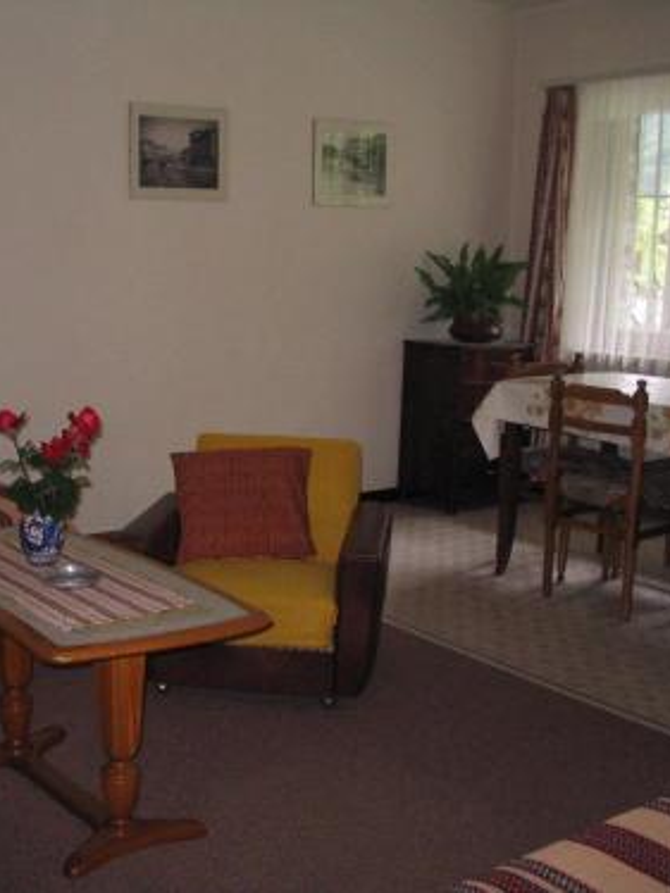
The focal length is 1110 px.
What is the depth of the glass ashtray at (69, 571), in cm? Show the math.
Opposite edges: (46, 570), (99, 577)
Physical size ≈ 13.6 cm
Size in pixels = √((99 - 46)² + (577 - 570)²) = 53 px
Depth = focal length · physical size / size in pixels = 1110 · 13.6 / 53 = 284.8 cm
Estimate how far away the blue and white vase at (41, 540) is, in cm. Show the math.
Opposite edges: (40, 515), (40, 566)
Physical size ≈ 13.4 cm
Size in pixels = 566 - 515 = 51 px
Depth = focal length · physical size / size in pixels = 1110 · 13.4 / 51 = 291.6 cm
